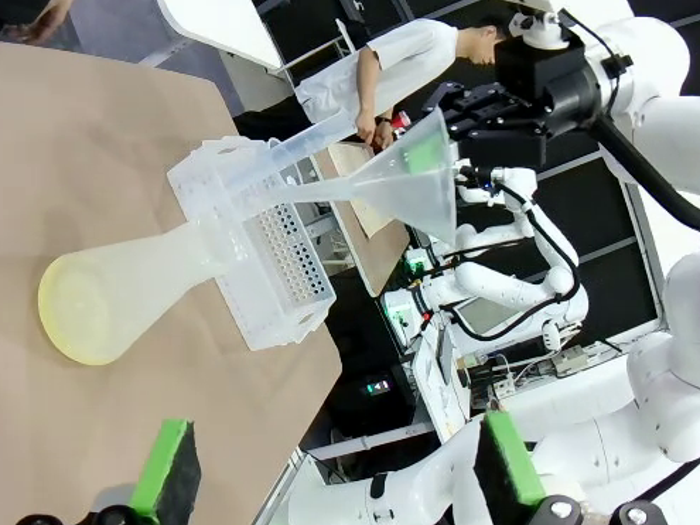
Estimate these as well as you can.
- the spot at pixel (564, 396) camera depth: 13.4 feet.
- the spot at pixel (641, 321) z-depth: 14.7 feet.
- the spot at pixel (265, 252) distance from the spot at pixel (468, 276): 3.7 feet.
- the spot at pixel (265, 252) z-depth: 2.7 feet.
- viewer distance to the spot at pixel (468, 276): 5.9 feet.
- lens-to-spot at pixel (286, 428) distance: 2.2 feet.
